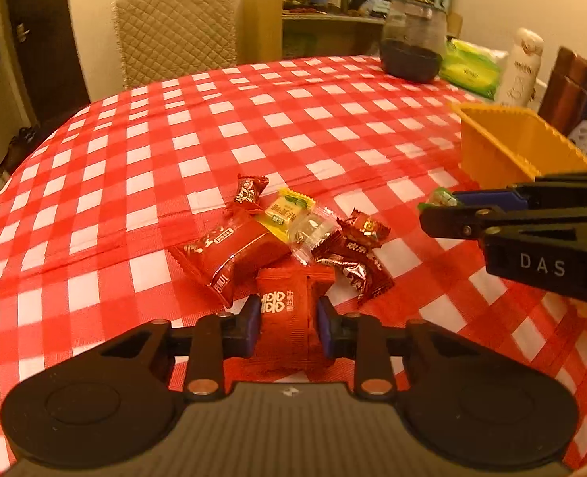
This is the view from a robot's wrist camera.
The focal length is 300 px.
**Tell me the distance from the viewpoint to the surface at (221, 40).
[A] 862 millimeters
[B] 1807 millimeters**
A

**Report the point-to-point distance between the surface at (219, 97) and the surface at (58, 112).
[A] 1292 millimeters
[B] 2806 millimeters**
B

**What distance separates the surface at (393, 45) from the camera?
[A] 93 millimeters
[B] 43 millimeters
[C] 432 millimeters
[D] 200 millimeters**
C

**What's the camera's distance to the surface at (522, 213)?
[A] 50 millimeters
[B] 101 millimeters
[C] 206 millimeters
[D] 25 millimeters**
B

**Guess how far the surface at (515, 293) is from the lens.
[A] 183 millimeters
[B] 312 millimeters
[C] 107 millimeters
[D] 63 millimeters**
A

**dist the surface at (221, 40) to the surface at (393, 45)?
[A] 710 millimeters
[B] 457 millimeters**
A

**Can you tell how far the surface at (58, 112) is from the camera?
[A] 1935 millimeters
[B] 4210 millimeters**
A

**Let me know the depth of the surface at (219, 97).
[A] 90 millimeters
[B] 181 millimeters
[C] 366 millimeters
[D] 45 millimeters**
C

